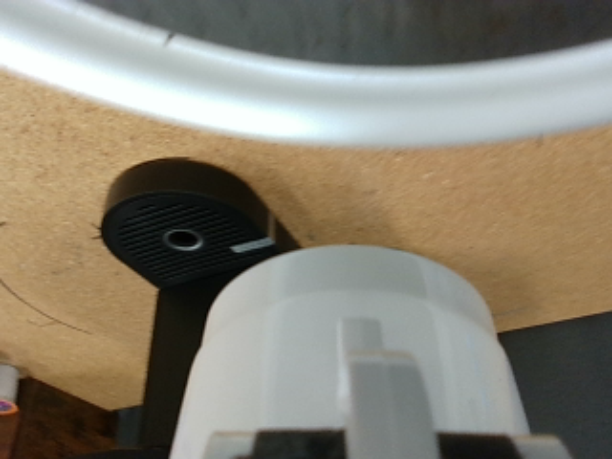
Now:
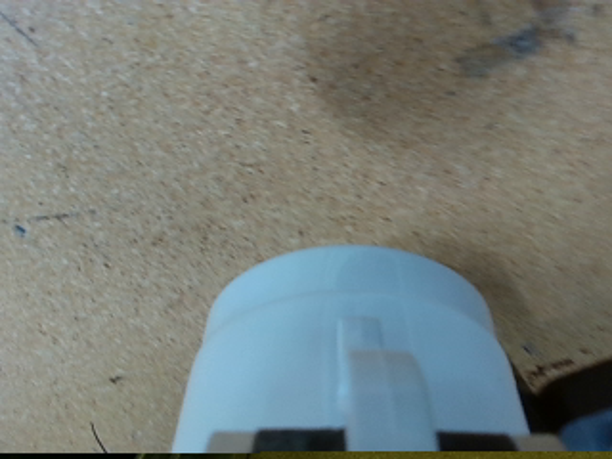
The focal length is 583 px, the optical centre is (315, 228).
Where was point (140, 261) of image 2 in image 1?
[14, 142]
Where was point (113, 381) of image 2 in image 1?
[0, 226]
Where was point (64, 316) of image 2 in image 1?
out of view
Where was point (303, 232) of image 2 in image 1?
[135, 138]
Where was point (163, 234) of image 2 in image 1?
[30, 126]
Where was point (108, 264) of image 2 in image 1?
out of view
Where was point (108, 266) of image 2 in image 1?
out of view
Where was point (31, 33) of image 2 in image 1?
out of view
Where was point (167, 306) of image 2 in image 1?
[37, 177]
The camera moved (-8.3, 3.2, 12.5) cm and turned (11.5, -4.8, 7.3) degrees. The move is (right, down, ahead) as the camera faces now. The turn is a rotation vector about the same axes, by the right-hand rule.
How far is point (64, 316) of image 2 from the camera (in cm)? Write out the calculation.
Match in image 1: out of view, so can't triangulate
Depth by eye ≈ 30.9 cm
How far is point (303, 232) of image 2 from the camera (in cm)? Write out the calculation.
Match in image 1: (135, 138)
Lens distortion: small
Corrected for the turn = (135, 138) rotated by (-11.5, 4.8, -7.3) degrees = (186, 276)
Parallax in x = 186 - 303 = -117 px
Pixels from centre = 186 - 315 = -129 px
Depth = (focal length * move right - pixels from centre * move ahead) / parallax = (583 * (-8.3) - (-129) * 12.5) / (-117) = (-4838.9 - (-1612.5)) / (-117) = -3226.4 / (-117) = 27.6 cm
